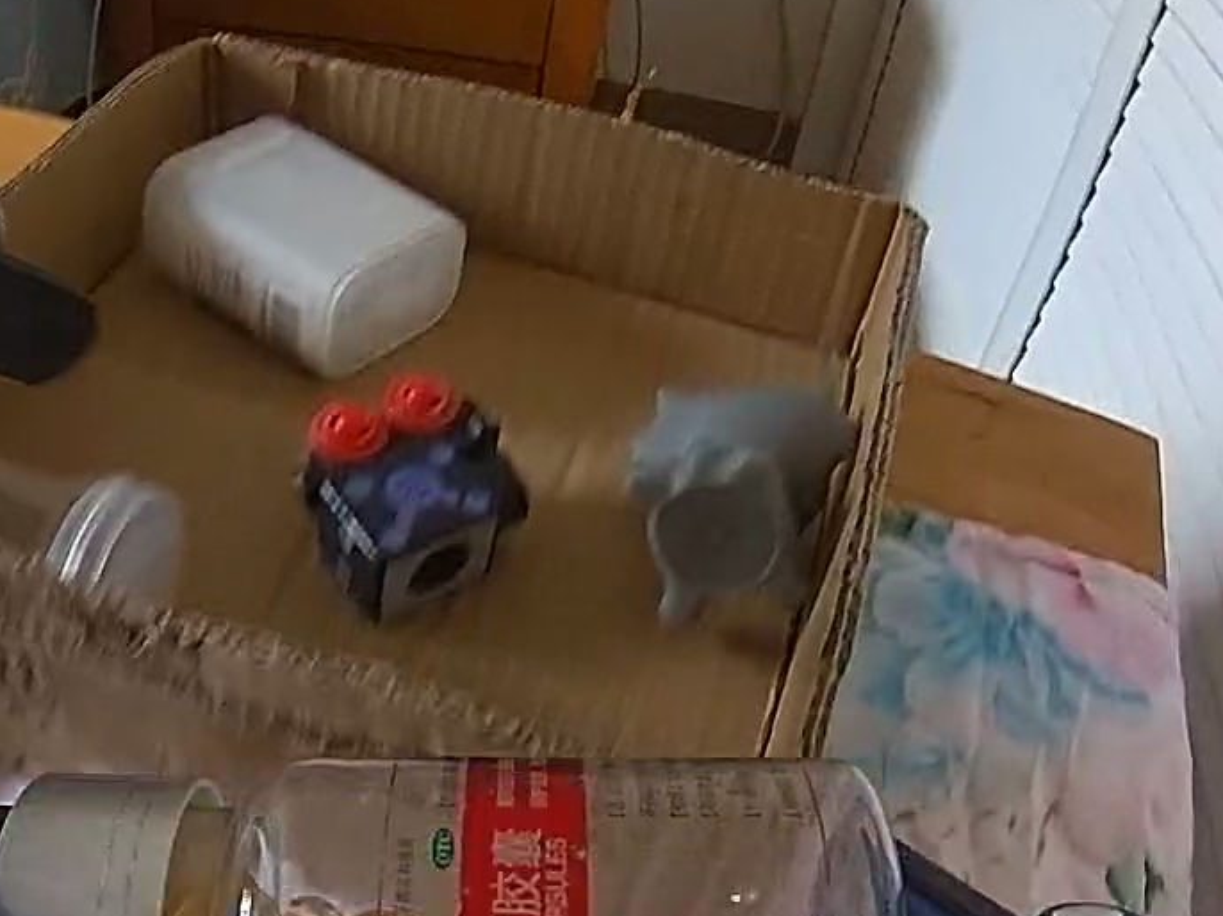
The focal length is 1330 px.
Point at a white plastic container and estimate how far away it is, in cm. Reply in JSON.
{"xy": [270, 223], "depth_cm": 39.2}
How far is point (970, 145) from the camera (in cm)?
105.9
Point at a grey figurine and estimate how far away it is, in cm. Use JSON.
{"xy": [726, 466], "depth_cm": 30.4}
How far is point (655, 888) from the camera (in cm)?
11.0
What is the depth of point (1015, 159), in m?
0.93
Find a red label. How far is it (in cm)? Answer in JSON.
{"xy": [528, 827], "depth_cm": 11.4}
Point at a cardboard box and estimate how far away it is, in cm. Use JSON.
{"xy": [637, 264], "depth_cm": 44.4}
